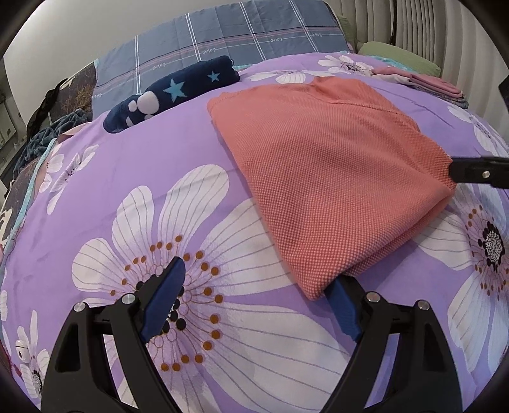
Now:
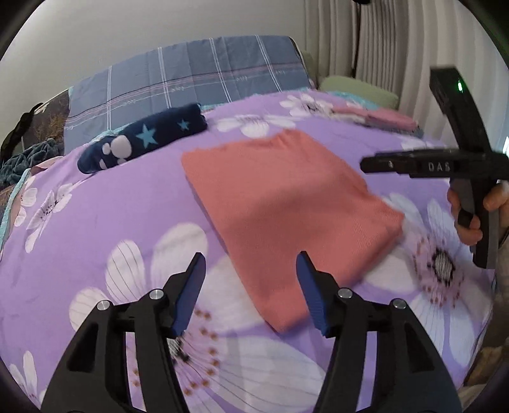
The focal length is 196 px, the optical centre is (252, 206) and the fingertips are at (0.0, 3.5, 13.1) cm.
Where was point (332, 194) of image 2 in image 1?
[380, 140]
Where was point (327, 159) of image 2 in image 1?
[374, 103]
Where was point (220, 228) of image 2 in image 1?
[245, 170]
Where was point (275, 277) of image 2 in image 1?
[308, 226]
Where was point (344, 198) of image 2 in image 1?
[392, 147]
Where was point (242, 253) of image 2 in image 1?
[268, 194]
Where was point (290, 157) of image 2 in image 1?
[330, 99]
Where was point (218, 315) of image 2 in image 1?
[228, 269]
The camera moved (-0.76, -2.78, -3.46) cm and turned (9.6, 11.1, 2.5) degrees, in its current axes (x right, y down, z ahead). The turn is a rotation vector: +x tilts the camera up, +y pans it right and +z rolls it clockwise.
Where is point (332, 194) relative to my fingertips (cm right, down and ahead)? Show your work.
Match in image 1: (380, 140)
Lens distortion: too large to triangulate
Estimated depth ≈ 21.6 cm
Right of the camera ≈ 9.4 cm
Down from the camera ≈ -1.4 cm
Offset = (right, down, depth) − fingertips = (9.4, -1.4, 21.6) − (0.0, 3.5, 13.1) = (9.4, -4.9, 8.5) cm
Would the fingertips close on that exact spot? no
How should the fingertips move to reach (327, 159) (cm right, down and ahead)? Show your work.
Match in image 1: (374, 103)
Lens distortion: too large to triangulate
Estimated depth ≈ 26.0 cm
Right of the camera ≈ 10.8 cm
Down from the camera ≈ -6.8 cm
Offset = (right, down, depth) − fingertips = (10.8, -6.8, 26.0) − (0.0, 3.5, 13.1) = (10.8, -10.3, 12.9) cm
Would the fingertips close on that exact spot? no
